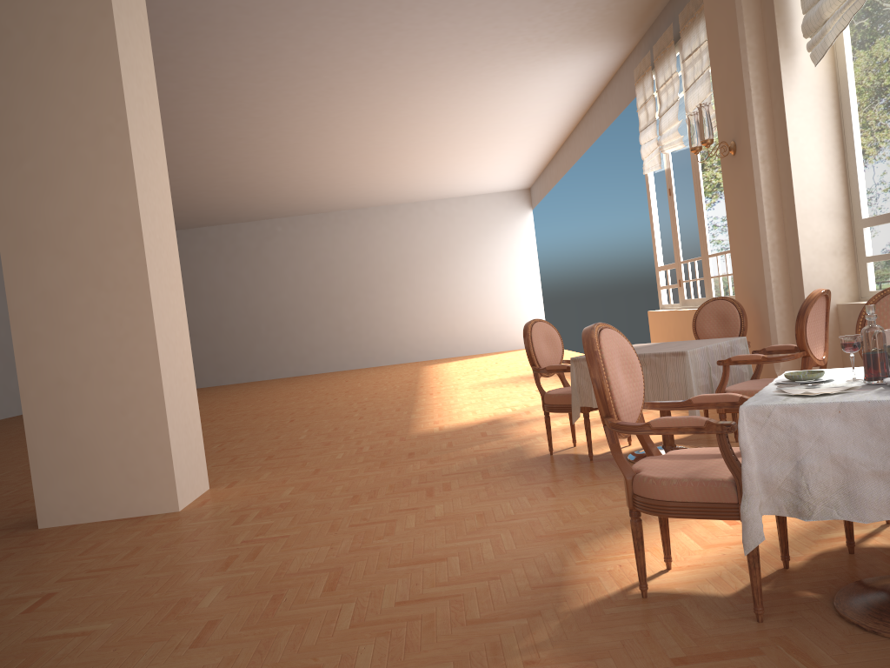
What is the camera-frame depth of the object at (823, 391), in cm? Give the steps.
Opposite edges: (777, 390), (860, 387)
Real size parallel to the image plane ~ 23.2 cm
Size in pixels = sqrt((860 - 777)**2 + (390 - 387)**2) = 83 px
Focal length ~ 770 px
Distance from the camera = focal length * real size / size in pixels = 770 * 23.2 / 83 = 215.2 cm
